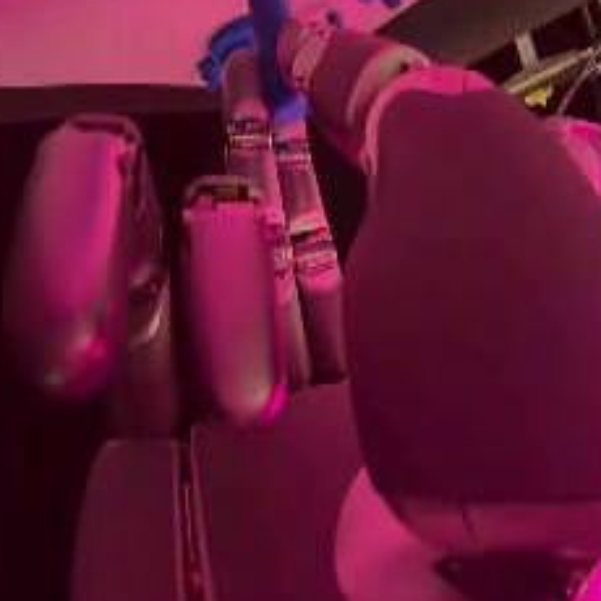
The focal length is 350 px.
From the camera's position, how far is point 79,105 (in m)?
0.274

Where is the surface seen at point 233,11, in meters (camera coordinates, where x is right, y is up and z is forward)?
(-0.056, 0.163, 0.217)

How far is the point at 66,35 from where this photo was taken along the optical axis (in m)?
0.170

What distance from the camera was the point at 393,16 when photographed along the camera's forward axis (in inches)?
11.60

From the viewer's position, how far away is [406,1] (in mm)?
271

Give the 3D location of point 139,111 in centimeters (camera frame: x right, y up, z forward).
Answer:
(-17.5, 14.6, 32.8)

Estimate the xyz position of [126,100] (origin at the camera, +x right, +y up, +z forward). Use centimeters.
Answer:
(-17.6, 14.1, 29.9)

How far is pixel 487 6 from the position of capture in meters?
0.329

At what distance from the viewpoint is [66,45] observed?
181 millimetres

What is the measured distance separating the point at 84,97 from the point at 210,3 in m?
0.147

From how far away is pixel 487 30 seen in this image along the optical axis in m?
0.414

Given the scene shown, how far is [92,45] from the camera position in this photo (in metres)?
0.194

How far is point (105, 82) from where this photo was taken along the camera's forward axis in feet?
0.800
